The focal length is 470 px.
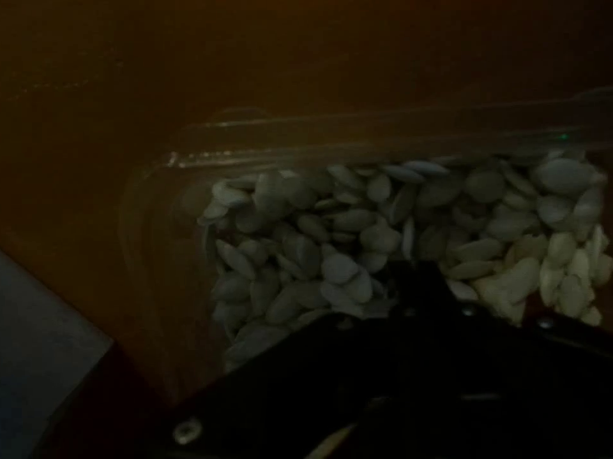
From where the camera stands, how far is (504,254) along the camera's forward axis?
0.594ft

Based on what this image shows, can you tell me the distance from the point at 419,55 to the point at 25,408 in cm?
21.2

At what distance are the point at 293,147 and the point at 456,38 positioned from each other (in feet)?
0.249

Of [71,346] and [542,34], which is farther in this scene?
[71,346]

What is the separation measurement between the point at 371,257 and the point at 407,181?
3.5cm

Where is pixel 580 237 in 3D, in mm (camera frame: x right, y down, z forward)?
(101, 3, 169)

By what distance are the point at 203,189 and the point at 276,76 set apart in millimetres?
54

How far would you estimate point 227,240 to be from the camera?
181 mm

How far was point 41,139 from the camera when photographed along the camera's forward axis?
0.205 m

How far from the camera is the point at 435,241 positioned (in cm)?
17.8

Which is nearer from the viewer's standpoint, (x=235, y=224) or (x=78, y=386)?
(x=235, y=224)

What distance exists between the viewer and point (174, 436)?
85 mm

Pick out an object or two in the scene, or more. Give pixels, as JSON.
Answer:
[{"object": "clear plastic container", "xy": [277, 155]}]

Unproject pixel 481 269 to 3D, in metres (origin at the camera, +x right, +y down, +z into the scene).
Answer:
(0.069, 0.016, 0.181)

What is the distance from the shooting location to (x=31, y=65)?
0.633ft

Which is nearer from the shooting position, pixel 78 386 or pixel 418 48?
pixel 418 48

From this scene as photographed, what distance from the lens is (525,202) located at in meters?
0.170

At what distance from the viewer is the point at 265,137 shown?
0.644 ft
